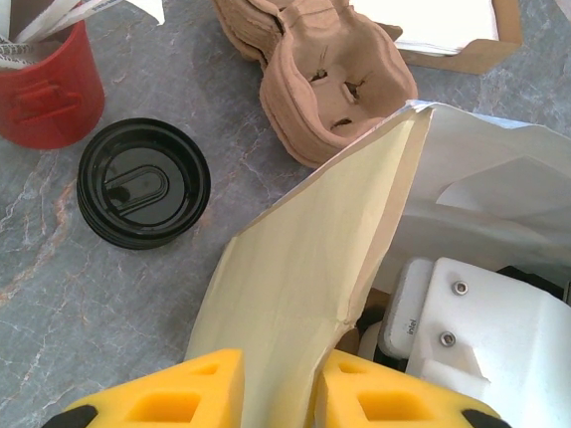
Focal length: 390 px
Query: Compute the depth of the red cup @ (40, 102) in camera coordinates.
Result: About 9.3 in.
Query: What is the Euclidean distance between the red cup @ (40, 102) and the spare pulp carriers @ (331, 80)?
Result: About 8.8 in.
Query: Guess how far the surface at (108, 357) is from the lens.
Result: About 11.5 in.
Query: What's the difference between how far the spare pulp carriers @ (331, 80) is and how far the surface at (43, 238) is from the camera?
Result: The spare pulp carriers @ (331, 80) sits 1.8 in further back.
